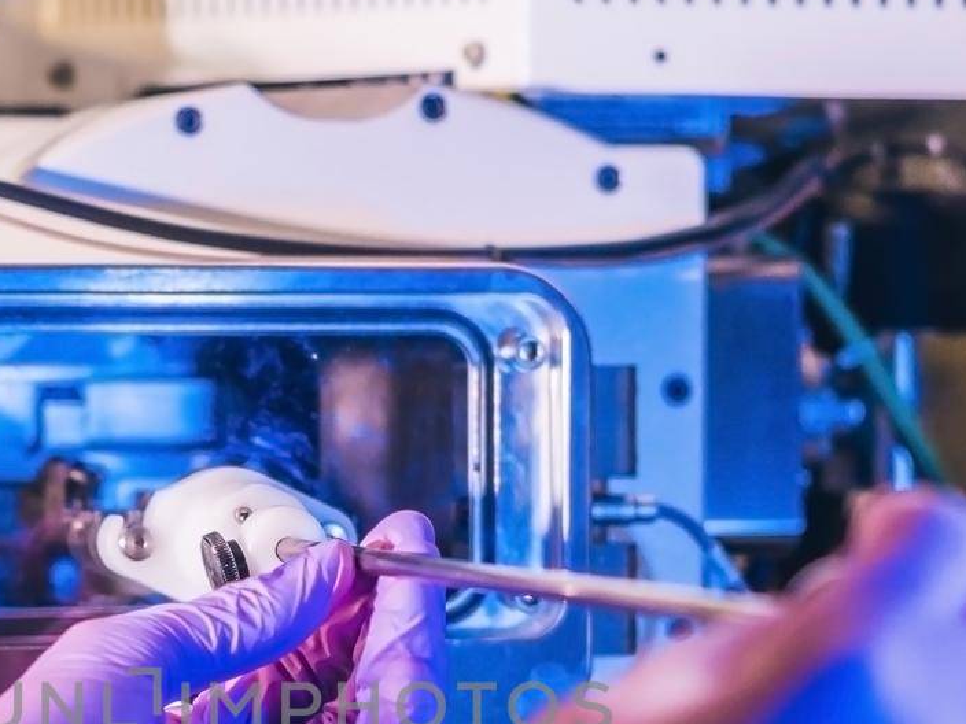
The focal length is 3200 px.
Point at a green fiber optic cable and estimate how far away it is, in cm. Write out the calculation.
Position in the image: (865, 357)
Edge pixels: (773, 236), (946, 479)
Apparent size = √((946 - 773)² + (479 - 236)²) = 298 px
True size ≈ 8.9 cm
Distance from the camera = focal length × true size / apparent size = 3200 × 8.9 / 298 = 95.6 cm
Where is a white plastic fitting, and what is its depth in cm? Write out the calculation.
Position in the image: (209, 523)
Edge pixels: (93, 551), (346, 514)
Apparent size = √((346 - 93)² + (551 - 514)²) = 256 px
True size ≈ 6.5 cm
Distance from the camera = focal length × true size / apparent size = 3200 × 6.5 / 256 = 81.2 cm
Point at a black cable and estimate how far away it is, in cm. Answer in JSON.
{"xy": [283, 244], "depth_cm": 86.8}
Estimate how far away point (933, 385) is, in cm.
97.8
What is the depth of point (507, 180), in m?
0.883
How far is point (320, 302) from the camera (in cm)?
82.8
